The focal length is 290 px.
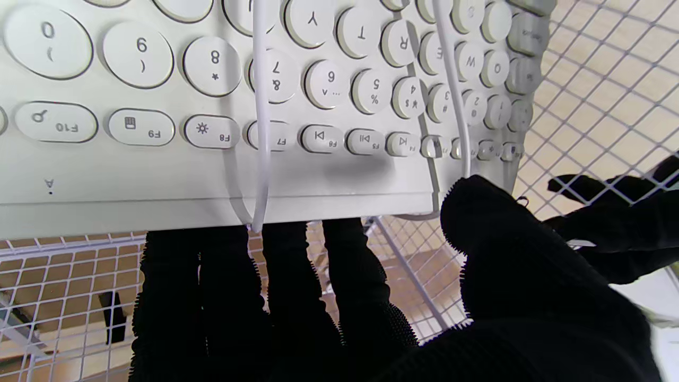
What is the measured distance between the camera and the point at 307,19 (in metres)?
0.079

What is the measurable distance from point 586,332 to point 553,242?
1.9cm

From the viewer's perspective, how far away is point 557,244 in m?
0.061

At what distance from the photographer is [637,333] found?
0.049m

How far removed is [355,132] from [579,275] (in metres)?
0.067

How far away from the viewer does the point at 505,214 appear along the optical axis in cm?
6.7

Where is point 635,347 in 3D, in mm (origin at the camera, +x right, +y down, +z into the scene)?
(52, 26, 48)

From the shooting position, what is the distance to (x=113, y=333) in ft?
1.069

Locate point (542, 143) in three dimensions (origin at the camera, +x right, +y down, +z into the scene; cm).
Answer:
(28.2, -6.5, 38.1)

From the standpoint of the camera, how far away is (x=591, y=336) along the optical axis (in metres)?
0.049

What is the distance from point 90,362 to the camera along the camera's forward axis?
316mm

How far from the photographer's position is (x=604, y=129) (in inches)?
17.06

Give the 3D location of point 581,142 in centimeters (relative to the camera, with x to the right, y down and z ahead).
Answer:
(38.8, -7.7, 44.3)

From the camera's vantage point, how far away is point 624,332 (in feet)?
0.162
